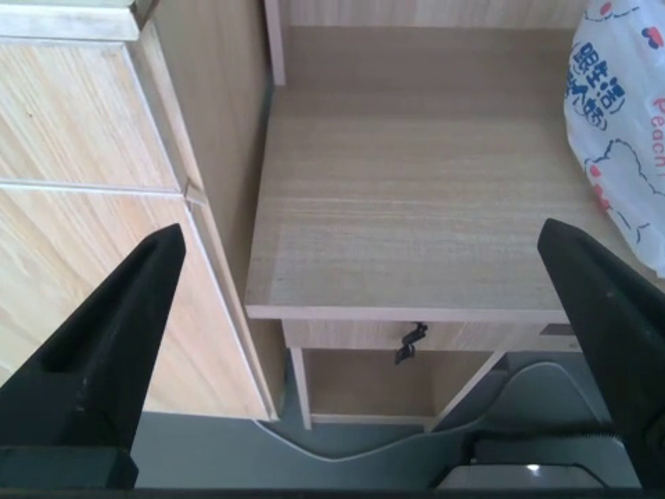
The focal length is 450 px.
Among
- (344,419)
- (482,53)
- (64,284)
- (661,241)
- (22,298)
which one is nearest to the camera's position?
(661,241)

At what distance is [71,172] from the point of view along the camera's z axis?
341 millimetres

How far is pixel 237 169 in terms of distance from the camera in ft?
1.574

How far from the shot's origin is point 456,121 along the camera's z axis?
1.870ft

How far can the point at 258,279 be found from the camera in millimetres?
438

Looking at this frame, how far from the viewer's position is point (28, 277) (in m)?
0.493

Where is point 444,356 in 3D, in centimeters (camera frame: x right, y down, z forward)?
(21.2, 20.6, 88.4)

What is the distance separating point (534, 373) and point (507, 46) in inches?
30.20

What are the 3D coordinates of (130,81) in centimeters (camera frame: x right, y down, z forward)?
(-12.0, -10.0, 26.8)

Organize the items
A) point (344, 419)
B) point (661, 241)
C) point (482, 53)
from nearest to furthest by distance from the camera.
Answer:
point (661, 241)
point (482, 53)
point (344, 419)

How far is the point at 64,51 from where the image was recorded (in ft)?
0.834

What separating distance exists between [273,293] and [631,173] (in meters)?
0.365

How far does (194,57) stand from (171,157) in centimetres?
7.5

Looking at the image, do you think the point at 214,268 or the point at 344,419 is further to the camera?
the point at 344,419

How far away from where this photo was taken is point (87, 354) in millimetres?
87

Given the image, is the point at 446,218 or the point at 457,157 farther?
the point at 457,157

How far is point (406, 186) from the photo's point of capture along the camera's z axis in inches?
19.97

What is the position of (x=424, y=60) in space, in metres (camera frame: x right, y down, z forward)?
(0.125, -0.259, 0.638)

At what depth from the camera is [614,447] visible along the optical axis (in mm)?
1020

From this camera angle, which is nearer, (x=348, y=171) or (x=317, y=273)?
(x=317, y=273)

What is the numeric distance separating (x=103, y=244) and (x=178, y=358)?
0.307m

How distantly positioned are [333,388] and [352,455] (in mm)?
166

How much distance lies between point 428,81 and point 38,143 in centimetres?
47.0
